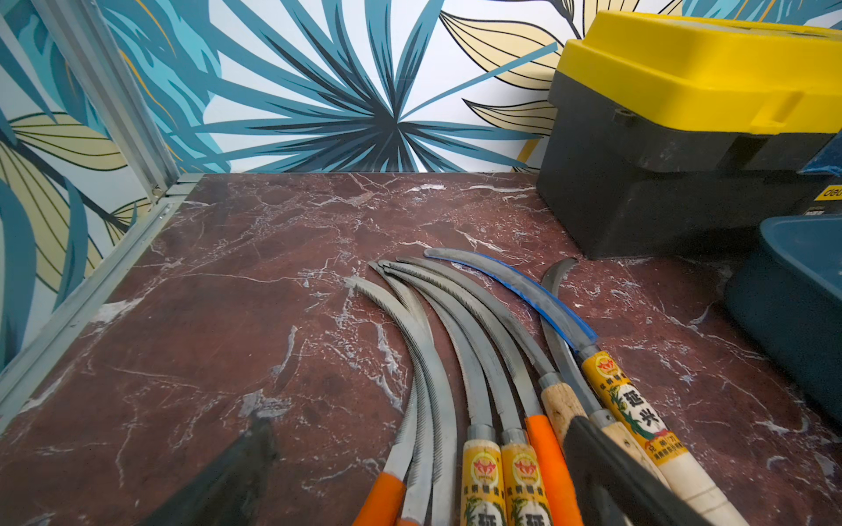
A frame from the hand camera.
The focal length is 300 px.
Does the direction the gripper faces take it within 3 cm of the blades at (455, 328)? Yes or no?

no

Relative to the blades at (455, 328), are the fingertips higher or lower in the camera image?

lower

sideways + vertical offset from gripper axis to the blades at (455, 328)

3 cm to the right and 6 cm down

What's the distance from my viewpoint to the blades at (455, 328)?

about 23 cm

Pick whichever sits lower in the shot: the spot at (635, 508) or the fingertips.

the spot at (635, 508)

